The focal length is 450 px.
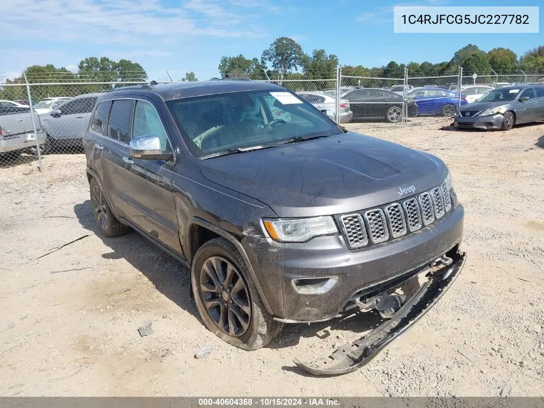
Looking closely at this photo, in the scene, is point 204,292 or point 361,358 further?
point 204,292

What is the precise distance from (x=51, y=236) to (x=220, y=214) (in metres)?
3.98

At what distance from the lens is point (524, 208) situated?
19.2 feet

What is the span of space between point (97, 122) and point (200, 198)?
9.70 ft

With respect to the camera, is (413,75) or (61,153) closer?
(61,153)

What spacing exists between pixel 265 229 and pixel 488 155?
29.7 feet

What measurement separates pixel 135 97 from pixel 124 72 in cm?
1328

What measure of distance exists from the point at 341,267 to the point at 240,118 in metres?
1.82

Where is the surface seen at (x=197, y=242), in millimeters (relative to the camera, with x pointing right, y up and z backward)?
(-566, -289, -3385)

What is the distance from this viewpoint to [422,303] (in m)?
3.13

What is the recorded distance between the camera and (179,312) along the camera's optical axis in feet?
12.4

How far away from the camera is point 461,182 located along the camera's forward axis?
7.50 m

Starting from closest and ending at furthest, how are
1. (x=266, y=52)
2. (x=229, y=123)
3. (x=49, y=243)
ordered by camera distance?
(x=229, y=123) → (x=49, y=243) → (x=266, y=52)

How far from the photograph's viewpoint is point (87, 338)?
3.49m

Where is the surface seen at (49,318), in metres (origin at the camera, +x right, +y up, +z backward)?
(-1.92, -0.98, -3.84)

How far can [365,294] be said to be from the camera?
275 cm

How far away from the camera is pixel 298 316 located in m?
2.72

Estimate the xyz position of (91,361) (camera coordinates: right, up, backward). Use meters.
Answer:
(-1.30, -1.13, -3.19)

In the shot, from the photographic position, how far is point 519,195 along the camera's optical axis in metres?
6.49

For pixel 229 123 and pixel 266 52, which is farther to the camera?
pixel 266 52

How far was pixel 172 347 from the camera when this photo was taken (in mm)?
3305

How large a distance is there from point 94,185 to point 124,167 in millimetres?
1508

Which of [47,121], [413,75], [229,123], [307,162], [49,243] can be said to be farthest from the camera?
[413,75]
